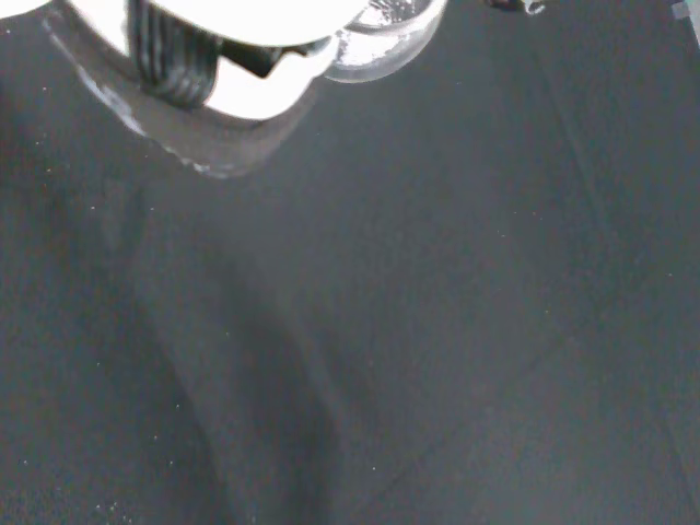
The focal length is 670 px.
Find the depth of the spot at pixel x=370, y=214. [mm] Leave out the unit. 428
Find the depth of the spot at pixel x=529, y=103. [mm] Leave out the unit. 552
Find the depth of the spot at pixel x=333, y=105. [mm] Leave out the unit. 421
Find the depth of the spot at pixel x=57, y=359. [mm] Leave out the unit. 302
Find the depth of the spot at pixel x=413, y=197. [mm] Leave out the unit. 455
